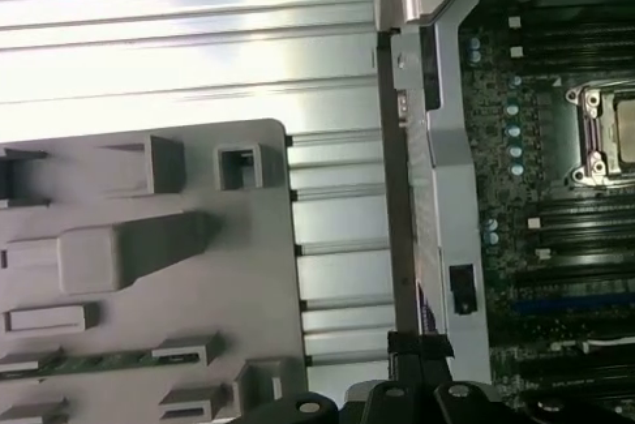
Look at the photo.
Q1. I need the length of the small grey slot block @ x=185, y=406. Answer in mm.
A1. 39 mm

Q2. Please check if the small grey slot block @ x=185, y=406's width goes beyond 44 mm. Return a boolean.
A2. false

